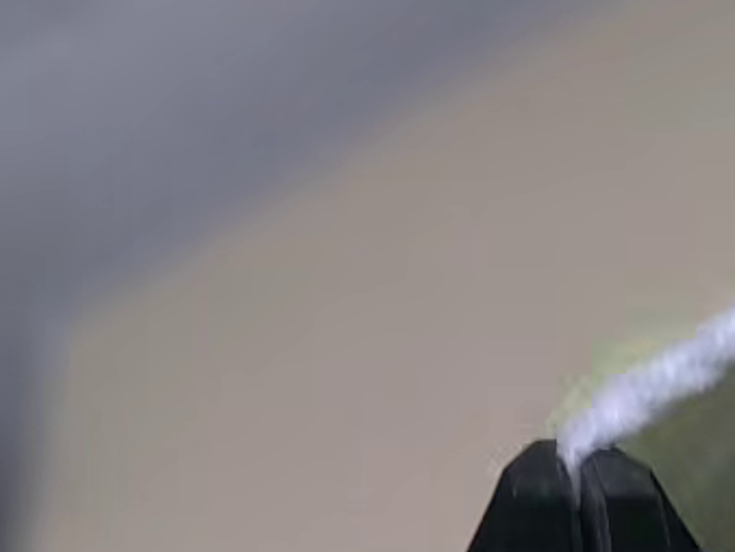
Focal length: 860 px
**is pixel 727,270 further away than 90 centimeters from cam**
no

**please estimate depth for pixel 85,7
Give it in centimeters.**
~78.5 centimeters

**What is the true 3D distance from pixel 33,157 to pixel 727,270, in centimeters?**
~63.9 centimeters

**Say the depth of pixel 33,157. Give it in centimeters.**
~84.1 centimeters

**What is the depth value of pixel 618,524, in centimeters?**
~8.9 centimeters

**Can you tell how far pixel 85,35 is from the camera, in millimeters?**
~795 millimeters

